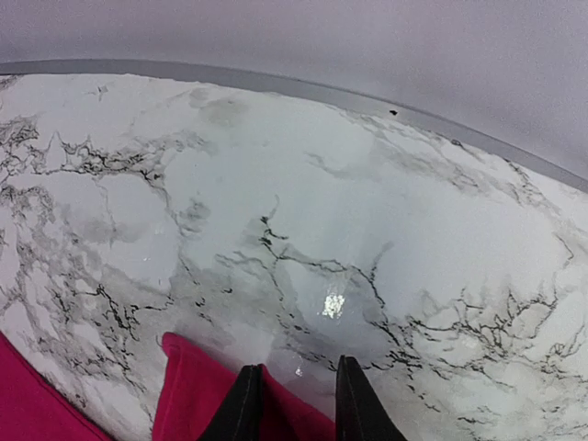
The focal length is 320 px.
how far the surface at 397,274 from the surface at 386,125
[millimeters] About 76 millimeters, straight-line.
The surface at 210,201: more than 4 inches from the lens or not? yep
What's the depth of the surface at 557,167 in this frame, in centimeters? It's about 13.4 centimeters away.
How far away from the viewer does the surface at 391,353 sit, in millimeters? 114 millimeters or so.
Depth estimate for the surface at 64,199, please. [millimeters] It's about 164 millimeters away.
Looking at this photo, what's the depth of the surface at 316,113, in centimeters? Roughly 16.0 centimeters from the viewpoint.
